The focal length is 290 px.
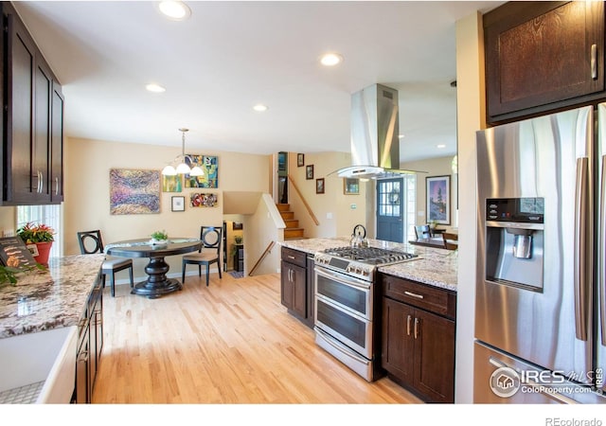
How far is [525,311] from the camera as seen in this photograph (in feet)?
4.41

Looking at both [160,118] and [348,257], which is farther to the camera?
[160,118]

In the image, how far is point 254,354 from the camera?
2.61 metres

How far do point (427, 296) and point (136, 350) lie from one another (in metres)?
2.61

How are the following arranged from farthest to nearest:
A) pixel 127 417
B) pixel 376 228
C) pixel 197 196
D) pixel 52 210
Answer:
pixel 376 228 > pixel 197 196 > pixel 52 210 > pixel 127 417

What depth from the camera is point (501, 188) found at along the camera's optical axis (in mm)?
1427

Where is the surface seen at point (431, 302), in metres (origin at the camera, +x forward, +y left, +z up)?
(1.84, -0.82, -0.57)

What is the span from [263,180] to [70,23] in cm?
468

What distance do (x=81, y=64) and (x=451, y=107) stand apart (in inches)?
134

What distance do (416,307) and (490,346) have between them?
0.48 metres

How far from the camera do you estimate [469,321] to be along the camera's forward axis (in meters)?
1.62

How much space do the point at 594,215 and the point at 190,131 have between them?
4317 mm

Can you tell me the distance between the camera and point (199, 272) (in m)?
5.33

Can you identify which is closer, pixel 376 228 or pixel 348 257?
pixel 348 257

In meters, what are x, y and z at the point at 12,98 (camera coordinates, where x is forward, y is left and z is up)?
(1.47, 1.48, 0.58)

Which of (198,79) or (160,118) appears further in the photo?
(160,118)

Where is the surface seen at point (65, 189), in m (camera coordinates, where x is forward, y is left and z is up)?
(4.57, 3.77, 0.37)

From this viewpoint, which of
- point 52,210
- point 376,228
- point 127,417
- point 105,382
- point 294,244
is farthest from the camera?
point 376,228

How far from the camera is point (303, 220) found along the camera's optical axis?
22.4 ft

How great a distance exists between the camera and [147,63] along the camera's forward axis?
2.16 meters

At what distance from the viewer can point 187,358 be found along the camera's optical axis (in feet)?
8.39

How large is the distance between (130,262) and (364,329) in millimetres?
3799

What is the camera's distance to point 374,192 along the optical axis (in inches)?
319
